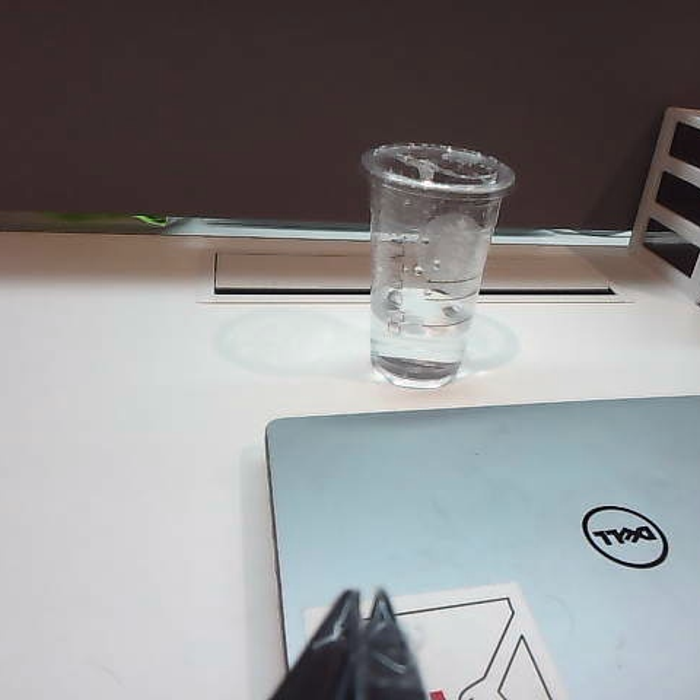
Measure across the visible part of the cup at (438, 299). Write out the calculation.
Real size ~ 16.0 cm
Edge pixels: (438, 146), (438, 385)
Size in the image = 385 - 146 = 239 px
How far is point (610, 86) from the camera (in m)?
0.665
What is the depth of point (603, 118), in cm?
68.1
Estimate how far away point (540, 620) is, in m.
0.271
